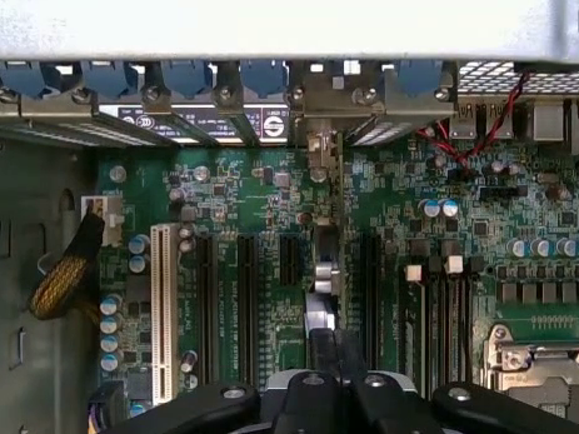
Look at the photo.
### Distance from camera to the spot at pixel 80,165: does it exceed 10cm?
Yes.

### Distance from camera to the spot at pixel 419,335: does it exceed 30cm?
No.

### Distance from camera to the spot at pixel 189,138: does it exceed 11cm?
Yes.

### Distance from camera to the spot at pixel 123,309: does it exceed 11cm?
Yes.

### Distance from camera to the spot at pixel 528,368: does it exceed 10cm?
Yes.

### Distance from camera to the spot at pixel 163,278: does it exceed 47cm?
No.

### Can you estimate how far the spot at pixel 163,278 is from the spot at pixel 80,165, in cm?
6.8cm.

